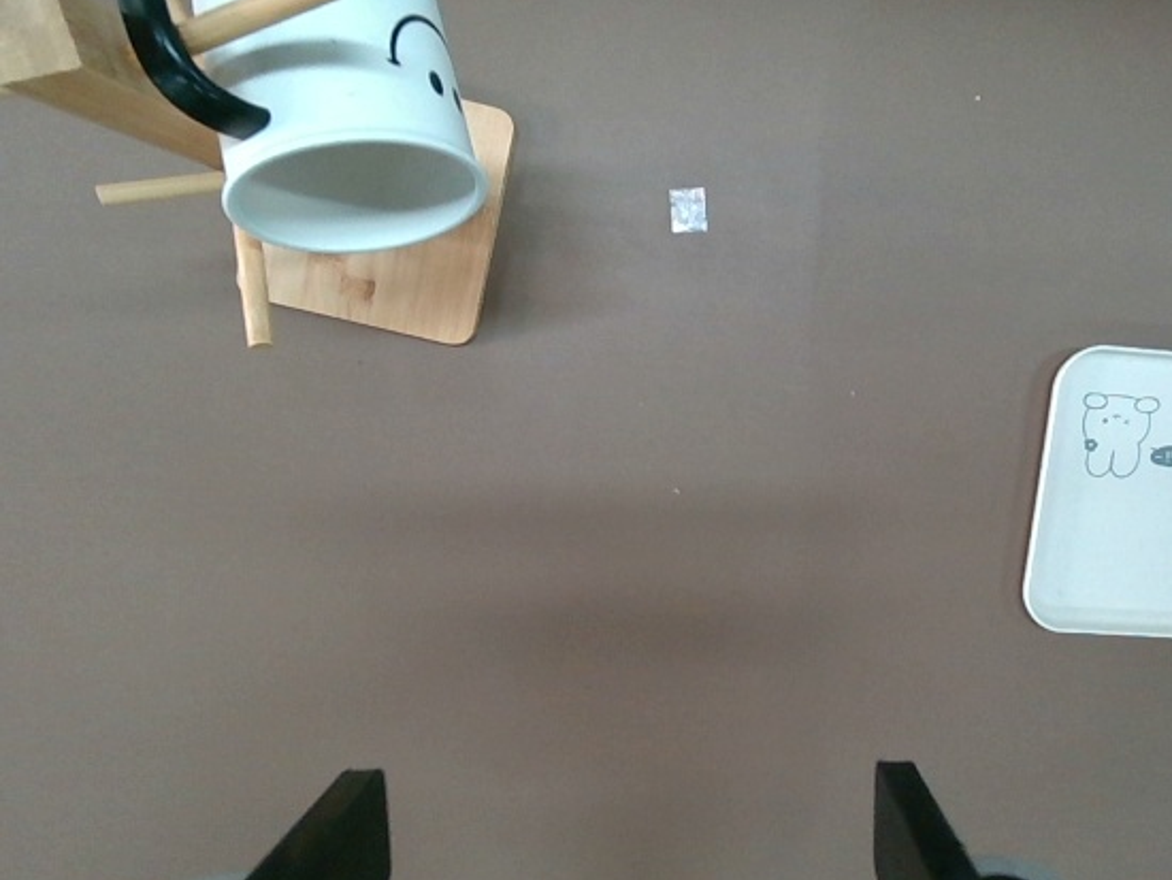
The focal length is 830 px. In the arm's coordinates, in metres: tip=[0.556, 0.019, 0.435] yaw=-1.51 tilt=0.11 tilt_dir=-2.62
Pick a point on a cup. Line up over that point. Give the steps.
Cup: pixel (333, 105)
Spot straight below the gripper: (645, 444)
Error right in the image ≈ -0.099 m
Error up in the image ≈ 0.163 m
Image right, in the arm's axes = (cos(yaw), sin(yaw)) = (cos(-1.51), sin(-1.51)) = (0.061, -0.998)
Image up, in the arm's axes = (-sin(yaw), cos(yaw)) = (0.998, 0.061)
Move = error right * image right + error up * image up = -0.099 * (0.061, -0.998) + 0.163 * (0.998, 0.061) = (0.157, 0.109) m
Target = tip + move = (0.556, 0.019) + (0.157, 0.109) = (0.713, 0.128) m
Length of the move = sqrt(0.157^2 + 0.109^2) = 0.191 m
Lined up already (within 0.02 m)? 0.191 >= 0.02, so no
